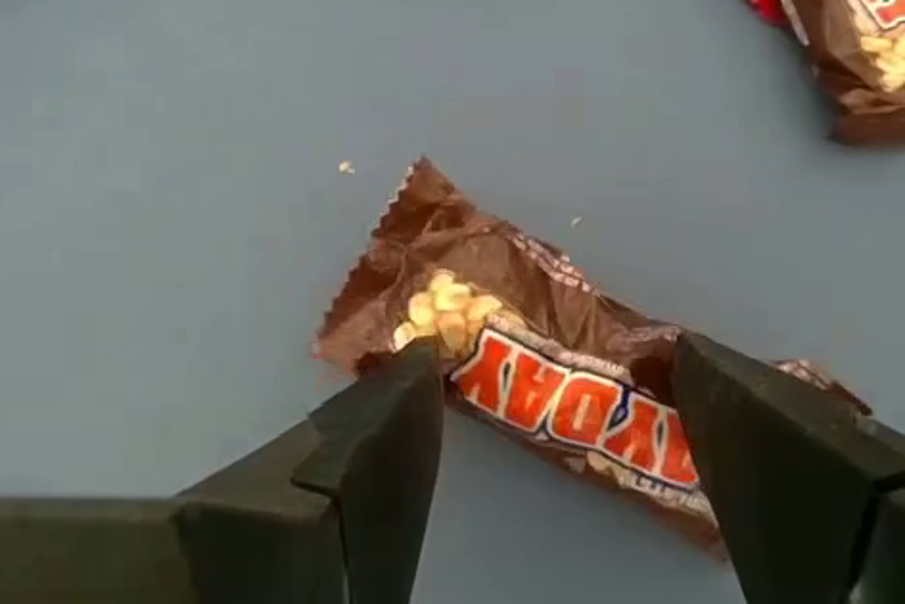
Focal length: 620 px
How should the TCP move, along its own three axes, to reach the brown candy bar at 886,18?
right by 7.4 cm, up by 6.0 cm, forward by 4.7 cm
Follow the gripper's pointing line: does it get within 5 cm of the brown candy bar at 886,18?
no
